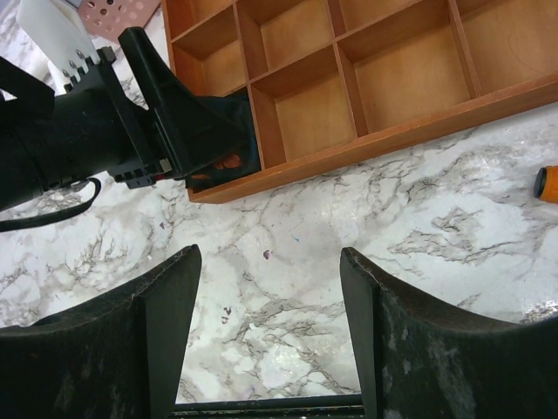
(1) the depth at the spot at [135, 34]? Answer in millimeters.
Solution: approx. 216 millimeters
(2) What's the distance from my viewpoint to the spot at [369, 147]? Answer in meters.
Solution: approx. 0.262 meters
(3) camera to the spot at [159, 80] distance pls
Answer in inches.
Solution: approx. 9.2 inches
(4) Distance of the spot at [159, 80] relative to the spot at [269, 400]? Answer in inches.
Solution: approx. 12.1 inches
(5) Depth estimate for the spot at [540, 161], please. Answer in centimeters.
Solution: approx. 24.1 centimeters
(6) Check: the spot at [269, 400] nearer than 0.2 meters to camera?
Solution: no
